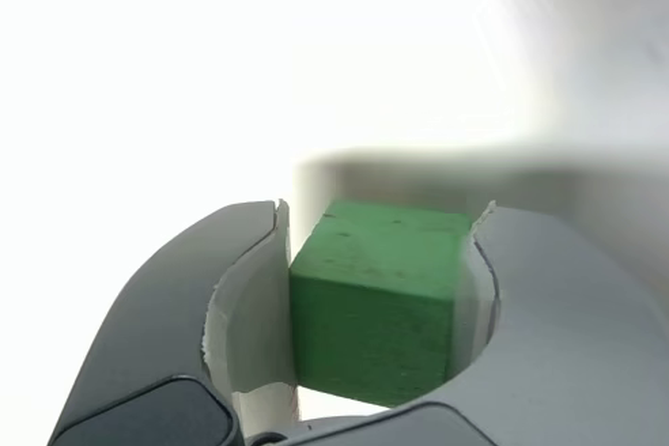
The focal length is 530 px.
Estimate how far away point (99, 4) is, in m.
0.157
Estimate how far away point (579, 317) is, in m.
0.072
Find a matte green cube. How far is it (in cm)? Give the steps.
Location: (371, 335)
Edge pixels: (290, 290), (452, 314)
Apparent span = sqrt((452 - 290)**2 + (314 - 290)**2) = 164 px
Physical span ~ 3.4 cm
Depth = focal length * physical span / apparent span = 530 * 3.4 / 164 = 11.0 cm
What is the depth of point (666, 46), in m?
0.114
